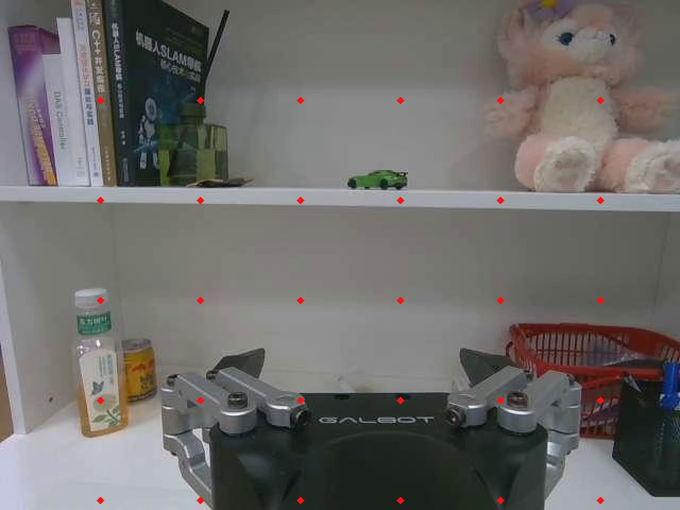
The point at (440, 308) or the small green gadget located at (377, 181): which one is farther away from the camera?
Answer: The point at (440, 308).
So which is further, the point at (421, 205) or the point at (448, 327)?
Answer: The point at (448, 327).
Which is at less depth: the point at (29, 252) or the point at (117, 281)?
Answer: The point at (29, 252).
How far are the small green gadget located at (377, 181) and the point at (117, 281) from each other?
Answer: Roughly 549 mm.
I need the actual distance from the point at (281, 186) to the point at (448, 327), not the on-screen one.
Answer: Roughly 387 mm.
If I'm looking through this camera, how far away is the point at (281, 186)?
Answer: Roughly 724 mm.
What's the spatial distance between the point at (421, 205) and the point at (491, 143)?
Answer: Roughly 286 mm.
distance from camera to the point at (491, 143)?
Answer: Roughly 680 mm.
